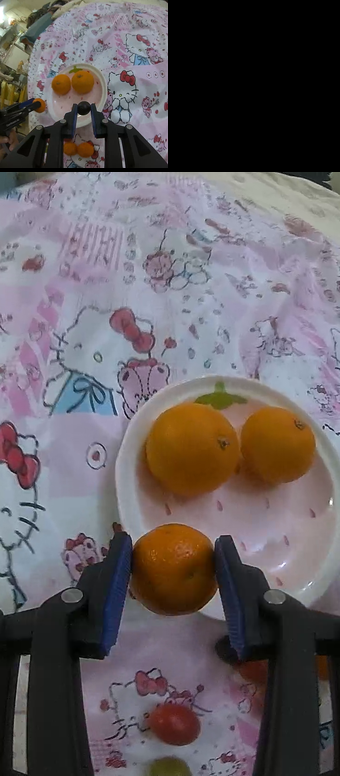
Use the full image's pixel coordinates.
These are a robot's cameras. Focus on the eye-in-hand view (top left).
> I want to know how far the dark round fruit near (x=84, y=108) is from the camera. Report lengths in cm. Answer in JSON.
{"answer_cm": 12.5}
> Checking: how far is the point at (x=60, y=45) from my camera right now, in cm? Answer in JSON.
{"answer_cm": 36.9}
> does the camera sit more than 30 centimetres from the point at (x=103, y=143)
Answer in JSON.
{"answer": false}
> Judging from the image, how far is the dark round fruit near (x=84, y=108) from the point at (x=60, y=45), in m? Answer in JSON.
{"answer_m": 0.361}
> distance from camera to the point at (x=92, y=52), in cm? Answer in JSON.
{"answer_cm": 26.1}
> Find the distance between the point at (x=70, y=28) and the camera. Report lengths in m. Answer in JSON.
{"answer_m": 0.392}
